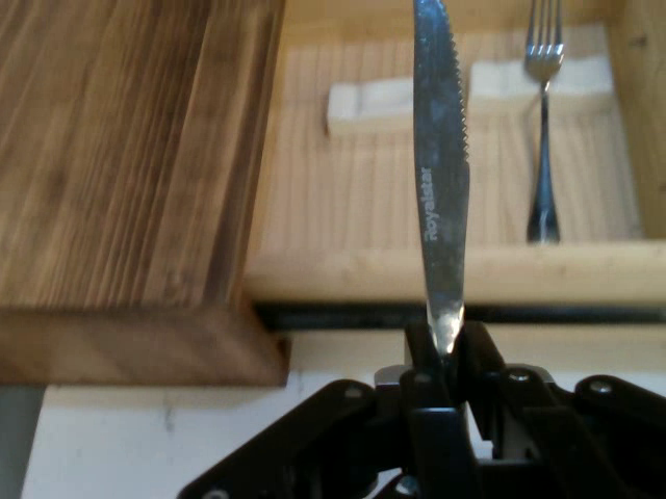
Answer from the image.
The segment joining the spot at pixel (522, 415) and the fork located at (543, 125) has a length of 0.402m.
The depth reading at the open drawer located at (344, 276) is 0.360m.
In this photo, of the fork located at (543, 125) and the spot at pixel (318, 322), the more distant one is the fork located at (543, 125).
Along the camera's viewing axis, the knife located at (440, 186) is 0.167m out.
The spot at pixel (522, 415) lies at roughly 0.115m from the camera.
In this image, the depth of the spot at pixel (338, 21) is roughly 0.547m.
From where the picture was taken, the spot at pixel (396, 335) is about 0.408m away.
